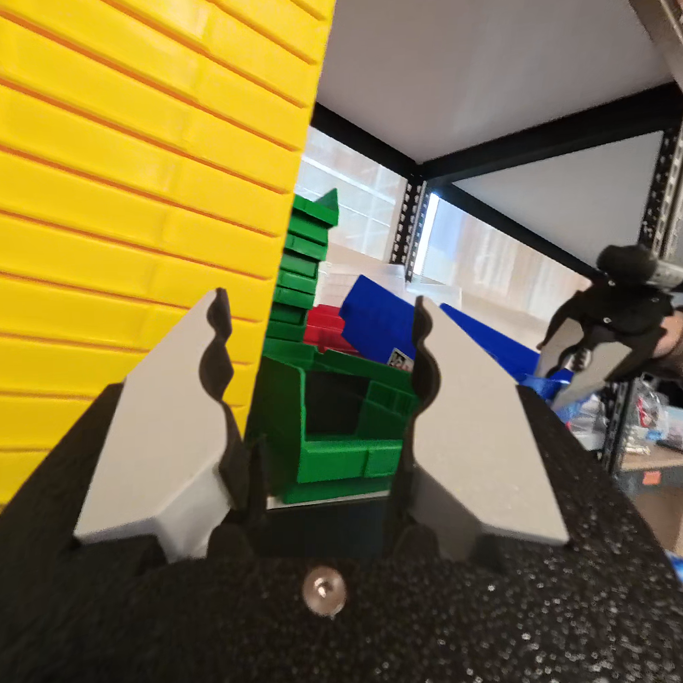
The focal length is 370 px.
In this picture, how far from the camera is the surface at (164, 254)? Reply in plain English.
Depth: 19 centimetres.
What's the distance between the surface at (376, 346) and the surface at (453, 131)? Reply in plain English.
Somewhere around 67 centimetres.
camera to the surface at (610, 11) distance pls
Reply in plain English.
51 centimetres.
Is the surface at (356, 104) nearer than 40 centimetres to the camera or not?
no
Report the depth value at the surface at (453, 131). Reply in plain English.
The camera is 90 centimetres from the surface at (453, 131).
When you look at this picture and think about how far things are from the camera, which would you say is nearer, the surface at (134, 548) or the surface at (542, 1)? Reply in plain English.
the surface at (134, 548)
